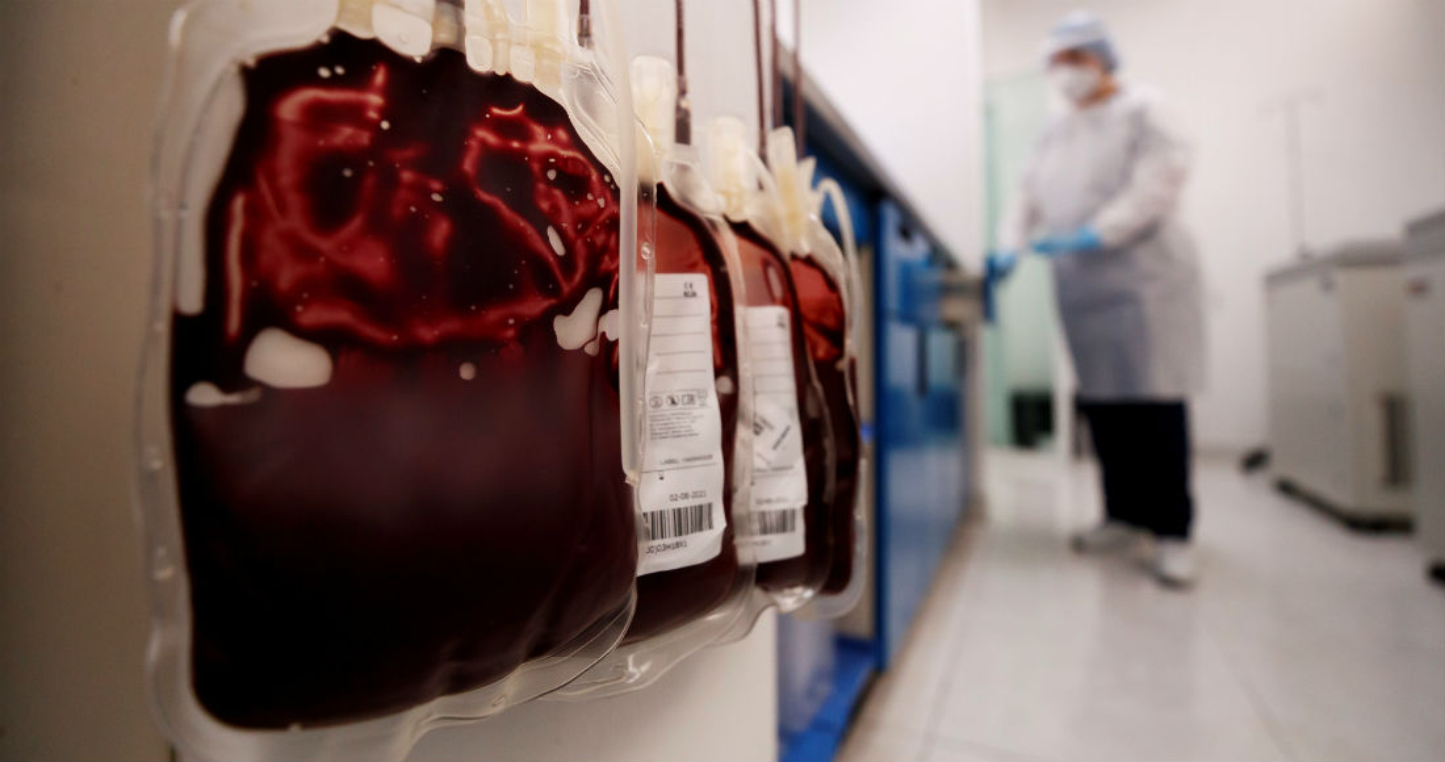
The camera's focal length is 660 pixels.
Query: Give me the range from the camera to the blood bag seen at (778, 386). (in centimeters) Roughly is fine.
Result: 25 centimeters.
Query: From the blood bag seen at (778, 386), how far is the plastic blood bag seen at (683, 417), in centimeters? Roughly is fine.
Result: Best guess: 5 centimeters.
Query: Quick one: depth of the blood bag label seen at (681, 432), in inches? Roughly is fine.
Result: It's about 8 inches away.
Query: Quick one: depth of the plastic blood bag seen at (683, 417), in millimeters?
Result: I'd say 213 millimeters.
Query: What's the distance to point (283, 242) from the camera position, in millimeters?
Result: Approximately 135 millimeters.
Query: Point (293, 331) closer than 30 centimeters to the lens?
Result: yes
